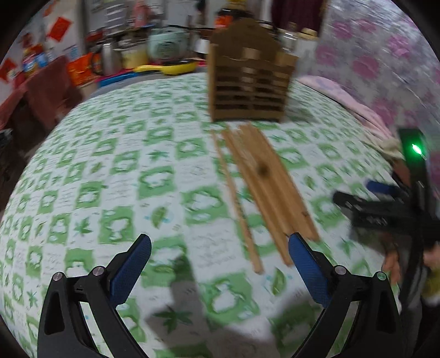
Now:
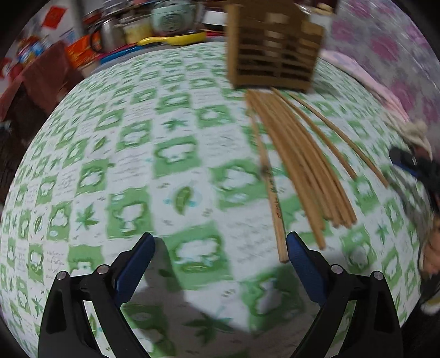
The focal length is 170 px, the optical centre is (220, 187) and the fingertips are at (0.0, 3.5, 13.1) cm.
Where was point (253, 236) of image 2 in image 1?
[212, 247]
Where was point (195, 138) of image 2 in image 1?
[173, 168]
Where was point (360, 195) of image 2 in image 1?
[322, 213]
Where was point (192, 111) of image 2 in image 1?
[173, 144]
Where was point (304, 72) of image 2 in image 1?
[276, 103]
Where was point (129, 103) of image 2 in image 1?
[122, 133]
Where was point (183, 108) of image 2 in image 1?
[166, 141]
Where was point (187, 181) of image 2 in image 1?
[162, 202]
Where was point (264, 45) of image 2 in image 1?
[239, 80]
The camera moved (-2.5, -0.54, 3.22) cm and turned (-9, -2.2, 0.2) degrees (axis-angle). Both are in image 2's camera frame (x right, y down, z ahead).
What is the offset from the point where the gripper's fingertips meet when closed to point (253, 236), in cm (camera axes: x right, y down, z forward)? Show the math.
In image 1: (212, 247)
Lens distortion: small
With the camera's turn undone = (212, 247) rotated by (9, 2.2, -0.2) degrees = (219, 218)
Parallax in x = 219 - 253 = -34 px
Pixels from centre = 219 - 220 = -1 px
Depth = (focal length * move right - pixels from centre * move ahead) / parallax = (170 * (-2.5) - (-1) * 3.22) / (-34) = (-425 - (-3.22)) / (-34) = -421.78 / (-34) = 12.4 cm
Right of the camera: about 2.5 cm
Down from the camera: about 3.7 cm
Offset = (right, down, depth) - fingertips = (2.5, 3.7, 12.4) - (0.0, 3.5, 13.1) = (2.5, 0.2, -0.7) cm
Between the fingers? maybe
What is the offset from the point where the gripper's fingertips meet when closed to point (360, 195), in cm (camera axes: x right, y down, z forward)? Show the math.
In image 1: (322, 213)
Lens distortion: too large to triangulate
Depth by eye: about 13.7 cm
Right of the camera: about 15.1 cm
Down from the camera: about 0.8 cm
Offset = (right, down, depth) - fingertips = (15.1, 0.8, 13.7) - (0.0, 3.5, 13.1) = (15.1, -2.7, 0.6) cm
Between the fingers? no
